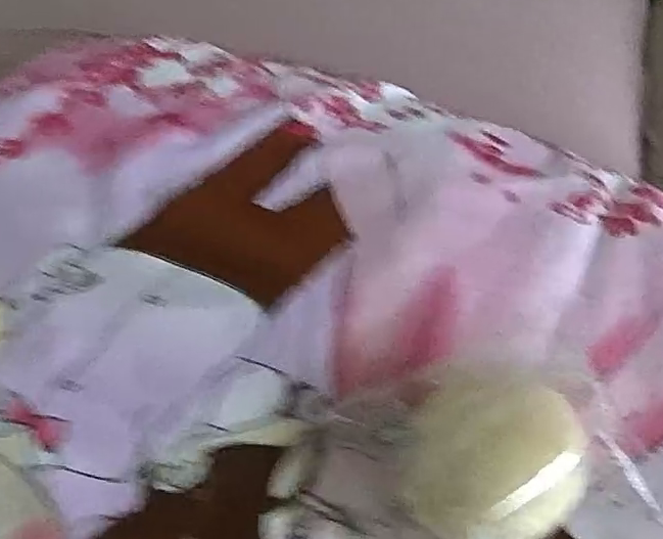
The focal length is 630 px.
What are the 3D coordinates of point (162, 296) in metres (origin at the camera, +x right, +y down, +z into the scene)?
(-0.062, 0.008, 0.228)

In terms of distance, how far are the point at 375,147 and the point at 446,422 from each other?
0.554 ft

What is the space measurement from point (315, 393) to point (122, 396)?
0.214 ft

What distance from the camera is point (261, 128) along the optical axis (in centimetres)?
30.8

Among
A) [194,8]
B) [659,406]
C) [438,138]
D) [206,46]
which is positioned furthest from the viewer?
[194,8]

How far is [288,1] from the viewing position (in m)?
0.455

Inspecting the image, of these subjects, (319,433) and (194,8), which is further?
(194,8)

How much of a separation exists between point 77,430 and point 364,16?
36.2 cm

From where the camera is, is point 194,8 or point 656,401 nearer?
point 656,401

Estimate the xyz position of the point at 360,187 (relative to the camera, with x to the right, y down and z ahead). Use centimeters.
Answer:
(1.2, -3.7, 27.9)

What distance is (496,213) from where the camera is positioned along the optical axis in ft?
0.894

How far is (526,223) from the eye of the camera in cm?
27.0

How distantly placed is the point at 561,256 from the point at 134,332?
17.6 cm

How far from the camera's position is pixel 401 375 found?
20.7 centimetres

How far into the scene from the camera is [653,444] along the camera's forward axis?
0.661ft

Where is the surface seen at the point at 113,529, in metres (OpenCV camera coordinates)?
(-0.068, 0.076, 0.172)

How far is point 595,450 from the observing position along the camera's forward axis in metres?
0.200

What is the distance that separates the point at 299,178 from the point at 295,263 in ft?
0.178

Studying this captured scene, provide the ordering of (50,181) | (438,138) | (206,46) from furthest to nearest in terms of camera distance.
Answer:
1. (206,46)
2. (438,138)
3. (50,181)

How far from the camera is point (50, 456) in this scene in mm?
184

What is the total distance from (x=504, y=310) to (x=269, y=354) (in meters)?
0.092

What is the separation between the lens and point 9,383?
0.199m
